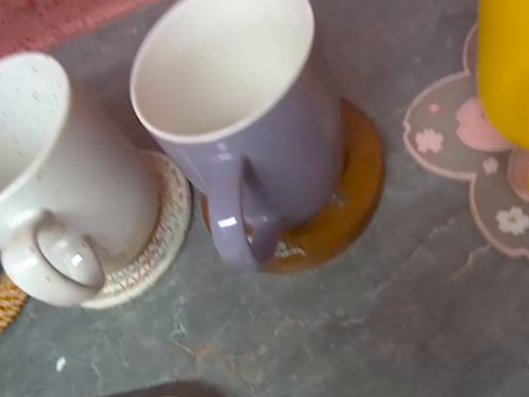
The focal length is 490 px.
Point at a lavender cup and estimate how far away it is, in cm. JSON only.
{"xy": [232, 96], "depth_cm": 26.1}
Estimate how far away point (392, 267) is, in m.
0.25
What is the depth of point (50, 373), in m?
0.30
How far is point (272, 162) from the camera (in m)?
0.21
